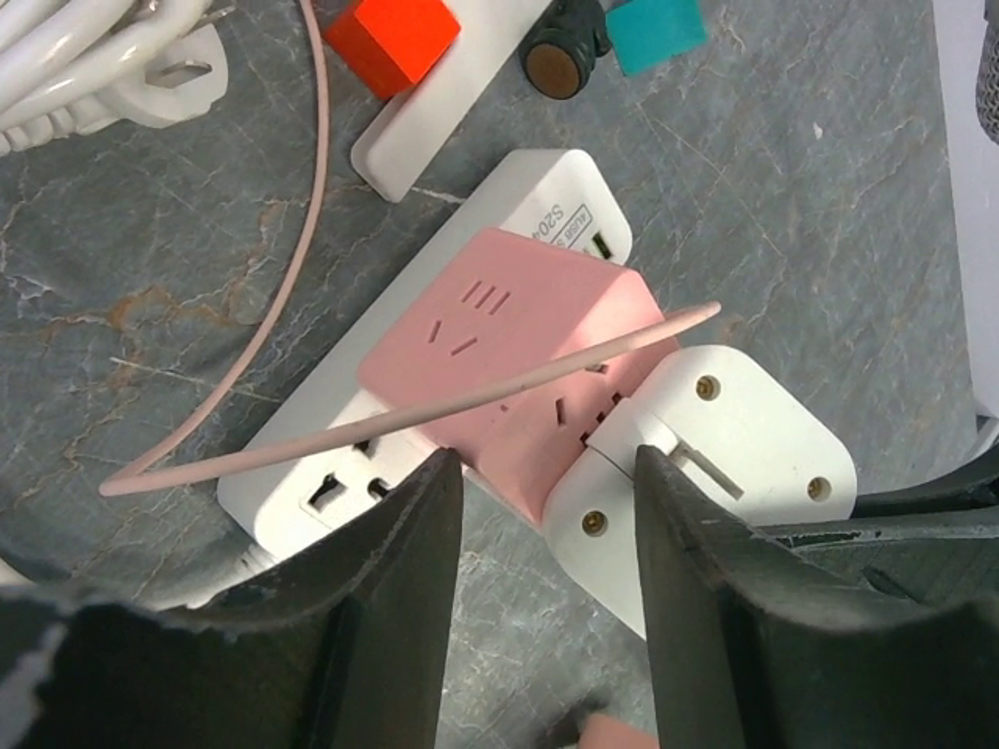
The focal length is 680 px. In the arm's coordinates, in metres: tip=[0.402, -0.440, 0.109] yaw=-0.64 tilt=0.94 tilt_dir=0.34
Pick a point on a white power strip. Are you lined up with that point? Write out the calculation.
White power strip: at (545, 198)
Going straight down, the gripper lands at: (524, 453)
Gap right in the picture ≈ 0.048 m
Gap up in the picture ≈ 0.066 m
Picture right, in the arm's axes = (cos(yaw), sin(yaw)) = (cos(-0.64), sin(-0.64)) = (0.802, -0.597)
Picture up, in the arm's axes = (-sin(yaw), cos(yaw)) = (0.597, 0.802)
Move = gap right × picture right + gap up × picture up = 0.048 × (0.802, -0.597) + 0.066 × (0.597, 0.802) = (0.078, 0.024) m
New position = tip + move = (0.402, -0.440) + (0.078, 0.024) = (0.480, -0.416) m
Length of the move = √(0.078² + 0.024²) = 0.082 m
Lined up (within 0.02 m)? 0.082 ≥ 0.02, so no
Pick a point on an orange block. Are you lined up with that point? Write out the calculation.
Orange block: at (389, 35)
Going straight down, the gripper lands at: (524, 453)
Gap right in the picture ≈ -0.002 m
Gap up in the picture ≈ 0.108 m
Picture right, in the arm's axes = (cos(yaw), sin(yaw)) = (cos(-0.64), sin(-0.64)) = (0.802, -0.597)
Picture up, in the arm's axes = (-sin(yaw), cos(yaw)) = (0.597, 0.802)
Move = gap right × picture right + gap up × picture up = -0.002 × (0.802, -0.597) + 0.108 × (0.597, 0.802) = (0.063, 0.088) m
New position = tip + move = (0.402, -0.440) + (0.063, 0.088) = (0.465, -0.352) m
Length of the move = √(0.063² + 0.088²) = 0.108 m
Lined up (within 0.02 m)? 0.108 ≥ 0.02, so no
